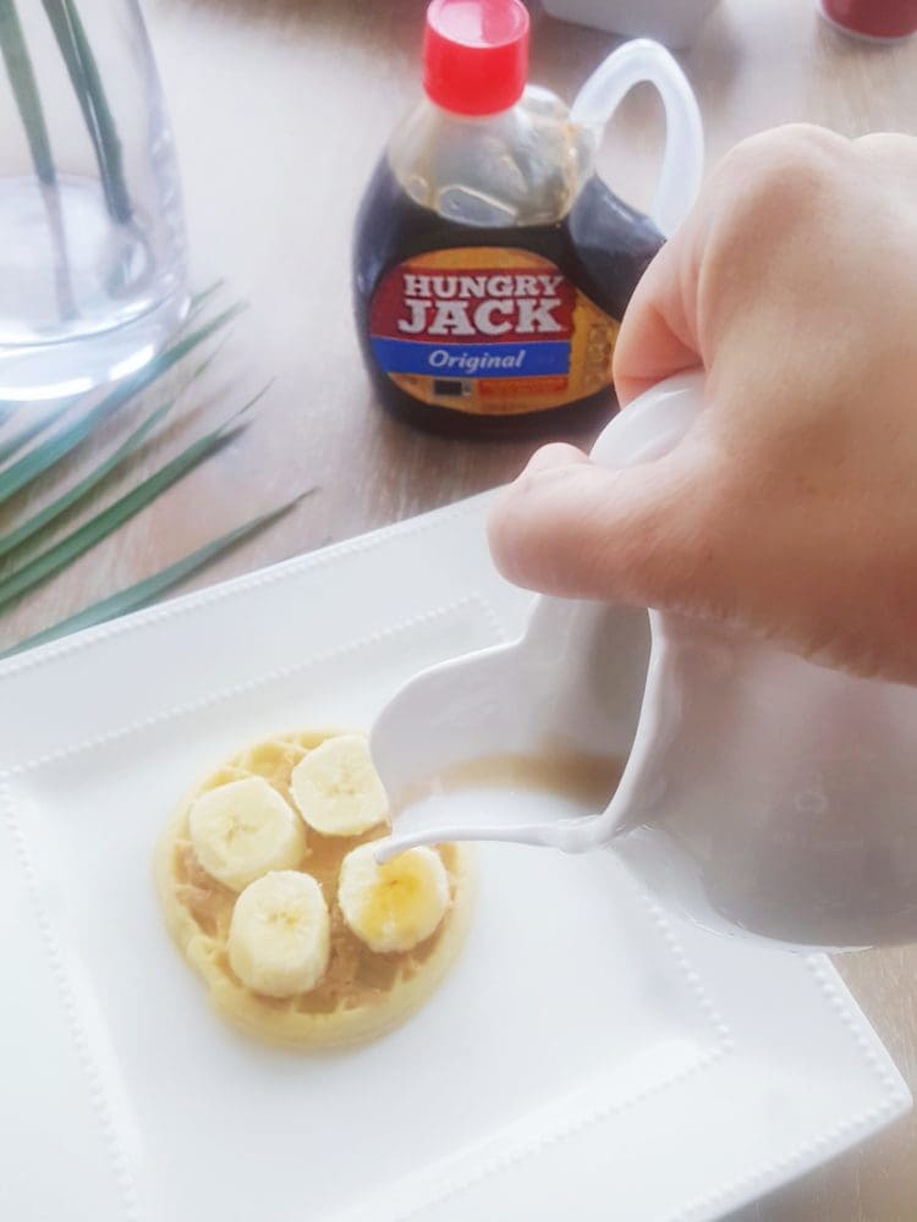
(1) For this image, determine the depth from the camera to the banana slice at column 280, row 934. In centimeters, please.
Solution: 60.1 cm
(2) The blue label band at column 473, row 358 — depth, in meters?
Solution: 0.686 m
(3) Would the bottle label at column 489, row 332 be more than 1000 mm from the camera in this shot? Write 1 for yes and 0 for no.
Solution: 0
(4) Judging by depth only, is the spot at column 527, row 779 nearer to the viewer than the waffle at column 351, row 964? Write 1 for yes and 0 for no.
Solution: 1
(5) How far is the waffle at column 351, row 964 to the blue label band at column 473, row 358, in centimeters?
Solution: 22.6 cm
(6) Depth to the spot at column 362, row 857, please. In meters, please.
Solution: 0.618 m
